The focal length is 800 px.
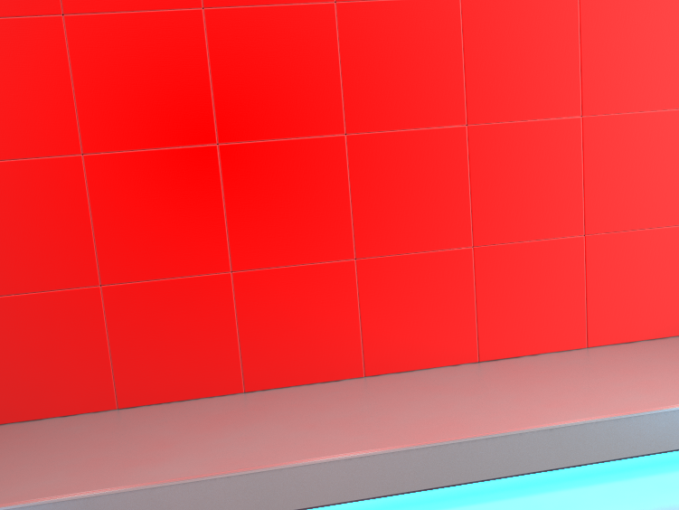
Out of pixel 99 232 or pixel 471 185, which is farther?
pixel 471 185

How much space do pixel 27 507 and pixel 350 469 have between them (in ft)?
3.19

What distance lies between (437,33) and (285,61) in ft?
2.01

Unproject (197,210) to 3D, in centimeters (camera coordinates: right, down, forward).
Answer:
(-55, -17, 313)

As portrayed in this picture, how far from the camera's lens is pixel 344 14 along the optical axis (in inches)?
123

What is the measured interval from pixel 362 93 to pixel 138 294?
1172 mm

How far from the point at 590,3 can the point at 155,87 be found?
177 centimetres

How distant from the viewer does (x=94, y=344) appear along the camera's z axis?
3135 mm

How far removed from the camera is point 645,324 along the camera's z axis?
3508 mm

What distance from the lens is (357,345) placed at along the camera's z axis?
3308 mm

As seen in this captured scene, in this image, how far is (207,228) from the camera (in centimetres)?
315

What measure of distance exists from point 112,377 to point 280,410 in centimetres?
70

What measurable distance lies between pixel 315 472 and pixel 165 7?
1.77 metres

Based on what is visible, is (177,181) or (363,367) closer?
(177,181)

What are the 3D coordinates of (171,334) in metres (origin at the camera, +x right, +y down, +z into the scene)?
(-0.66, 0.31, 3.18)

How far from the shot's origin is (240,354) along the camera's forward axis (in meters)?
3.23

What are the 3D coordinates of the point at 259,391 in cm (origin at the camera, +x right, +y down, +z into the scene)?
(-32, 56, 325)

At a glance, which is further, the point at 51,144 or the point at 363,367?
the point at 363,367

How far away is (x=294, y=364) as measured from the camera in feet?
10.7

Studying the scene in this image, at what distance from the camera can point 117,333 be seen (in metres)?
3.14

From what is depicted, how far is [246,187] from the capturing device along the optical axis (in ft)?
10.3
